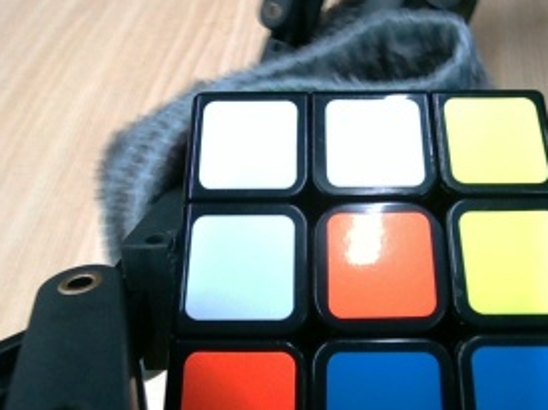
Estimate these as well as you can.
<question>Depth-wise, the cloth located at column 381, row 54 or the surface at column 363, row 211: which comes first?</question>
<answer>the surface at column 363, row 211</answer>
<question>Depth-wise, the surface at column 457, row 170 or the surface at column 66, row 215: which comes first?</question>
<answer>the surface at column 457, row 170</answer>
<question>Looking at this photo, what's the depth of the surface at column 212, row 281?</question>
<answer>7.3 centimetres</answer>
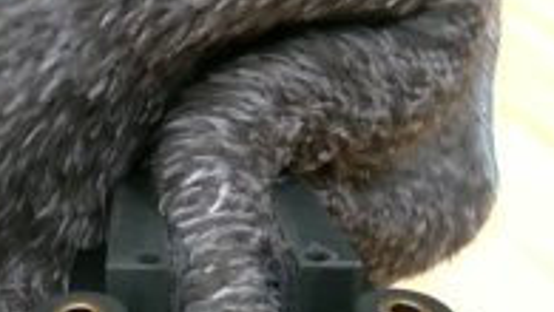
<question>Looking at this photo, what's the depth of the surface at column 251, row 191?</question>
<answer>8.6 centimetres</answer>
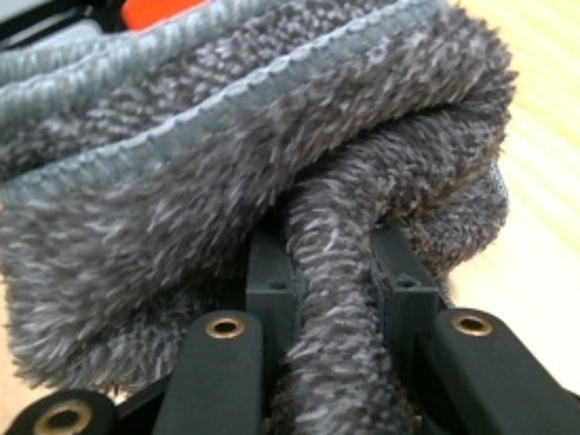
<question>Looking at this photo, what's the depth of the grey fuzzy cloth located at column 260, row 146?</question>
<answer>8.2 centimetres</answer>
